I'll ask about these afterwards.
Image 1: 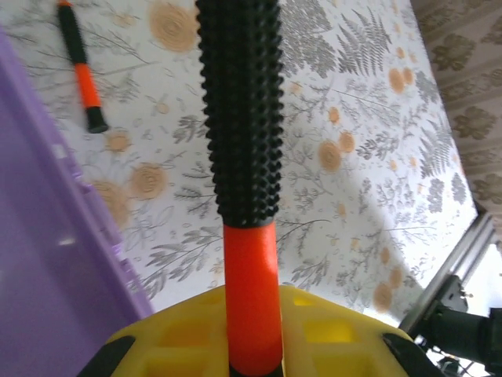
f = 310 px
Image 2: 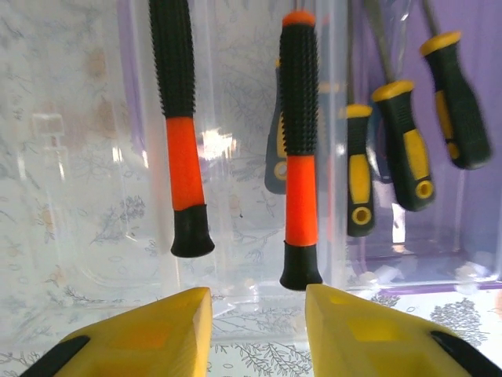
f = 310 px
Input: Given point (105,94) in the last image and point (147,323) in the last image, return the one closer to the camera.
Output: point (147,323) in the last image
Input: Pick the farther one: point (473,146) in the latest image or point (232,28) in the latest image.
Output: point (232,28) in the latest image
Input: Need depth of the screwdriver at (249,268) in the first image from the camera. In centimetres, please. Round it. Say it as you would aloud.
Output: five centimetres
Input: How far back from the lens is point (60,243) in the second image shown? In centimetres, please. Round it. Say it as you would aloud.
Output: twenty-four centimetres
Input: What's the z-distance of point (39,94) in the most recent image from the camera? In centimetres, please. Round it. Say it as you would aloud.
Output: twenty-two centimetres
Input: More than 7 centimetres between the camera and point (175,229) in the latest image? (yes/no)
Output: yes
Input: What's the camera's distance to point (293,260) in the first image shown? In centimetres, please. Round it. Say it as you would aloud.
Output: thirty-two centimetres
